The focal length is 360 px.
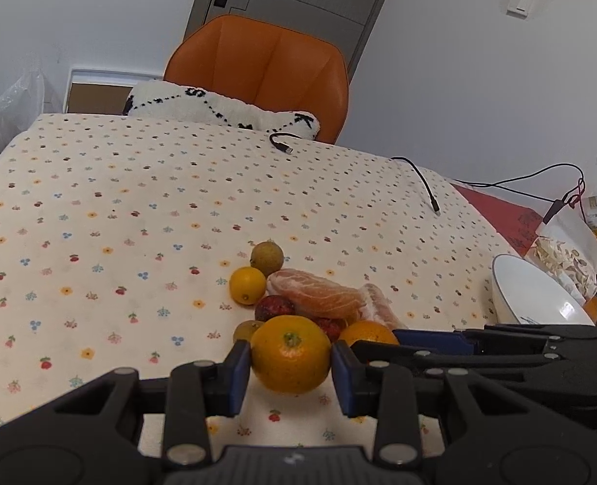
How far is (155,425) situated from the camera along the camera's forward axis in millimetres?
154

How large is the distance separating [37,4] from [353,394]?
5.877 ft

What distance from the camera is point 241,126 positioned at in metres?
0.834

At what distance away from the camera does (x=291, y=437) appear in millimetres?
175

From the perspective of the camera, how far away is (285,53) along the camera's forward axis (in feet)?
2.876

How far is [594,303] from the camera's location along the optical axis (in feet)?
1.733

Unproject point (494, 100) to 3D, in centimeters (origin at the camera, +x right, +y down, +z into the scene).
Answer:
(67.4, -49.6, 104.9)

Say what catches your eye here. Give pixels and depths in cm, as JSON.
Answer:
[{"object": "flowered tablecloth", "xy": [102, 229], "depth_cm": 25.0}, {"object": "orange chair", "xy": [258, 64], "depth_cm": 88.3}, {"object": "white bowl", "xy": [535, 297], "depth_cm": 38.9}]

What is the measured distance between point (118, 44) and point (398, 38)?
4.160 feet

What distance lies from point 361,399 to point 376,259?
26.1 cm

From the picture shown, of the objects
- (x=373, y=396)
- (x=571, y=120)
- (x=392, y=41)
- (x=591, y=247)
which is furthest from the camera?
(x=392, y=41)

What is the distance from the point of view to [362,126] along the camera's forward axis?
5.584 feet

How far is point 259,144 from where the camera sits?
0.493 meters

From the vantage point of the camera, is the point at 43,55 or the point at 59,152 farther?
the point at 43,55

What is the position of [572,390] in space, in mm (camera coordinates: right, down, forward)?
(97, 50, 92)

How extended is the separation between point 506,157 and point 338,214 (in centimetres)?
92.2

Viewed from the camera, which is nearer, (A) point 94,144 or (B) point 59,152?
(B) point 59,152

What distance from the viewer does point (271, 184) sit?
1.321 ft
